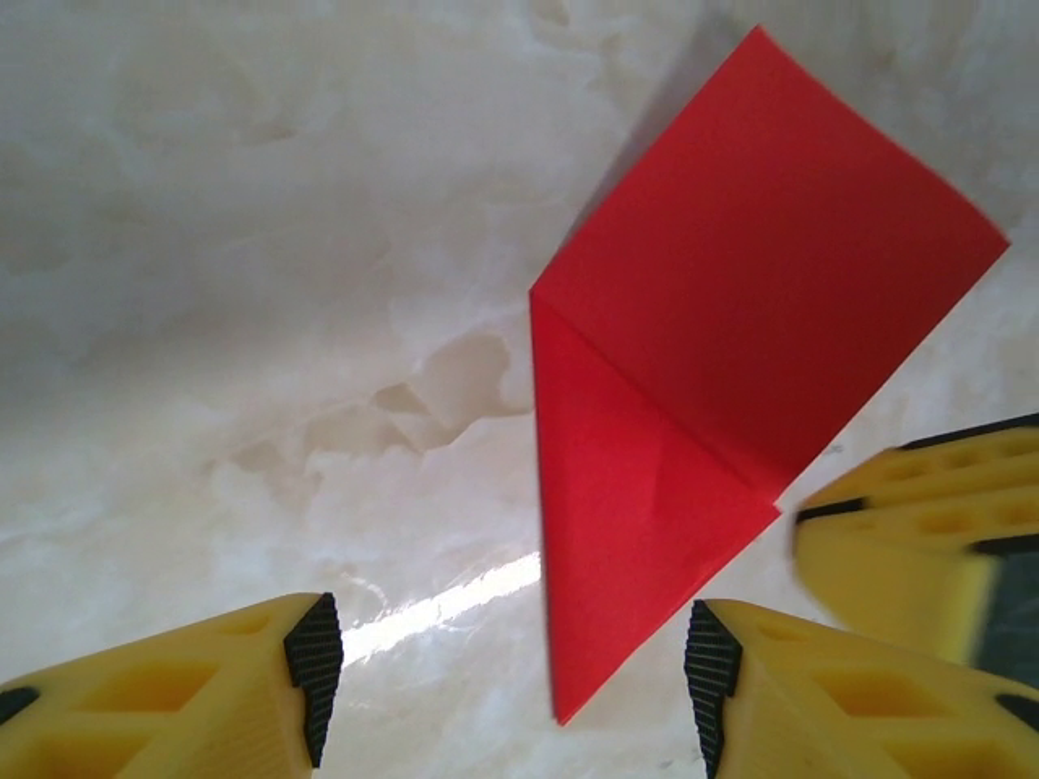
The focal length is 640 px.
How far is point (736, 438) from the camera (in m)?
0.192
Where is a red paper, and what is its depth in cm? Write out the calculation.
Pixel: (776, 252)
Edges: (544, 273), (788, 482)
Size in the image = sqrt((788 - 544)^2 + (482 - 273)^2) = 321 px
Real size ≈ 9.7 cm
Distance from the camera = focal length * real size / size in the image = 640 * 9.7 / 321 = 19.3 cm
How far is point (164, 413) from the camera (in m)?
0.142
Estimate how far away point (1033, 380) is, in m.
0.324
